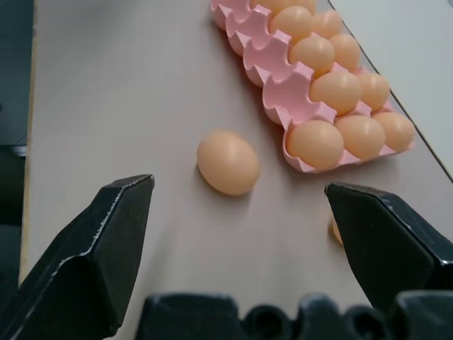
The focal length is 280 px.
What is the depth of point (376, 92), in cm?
25.4
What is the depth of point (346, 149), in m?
0.221
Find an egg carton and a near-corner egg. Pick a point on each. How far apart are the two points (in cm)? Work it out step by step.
Egg carton: pixel (263, 49), depth ≈ 26.0 cm
Near-corner egg: pixel (364, 134), depth ≈ 21.5 cm
Offset across the image ≈ 11.1 cm
Depth offset = 26.0 - 21.5 = 4.5 cm
Total distance = √(offset across the image² + depth offset²) = √(11.1² + 4.5²) = 12.0 cm
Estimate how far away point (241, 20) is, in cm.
28.5
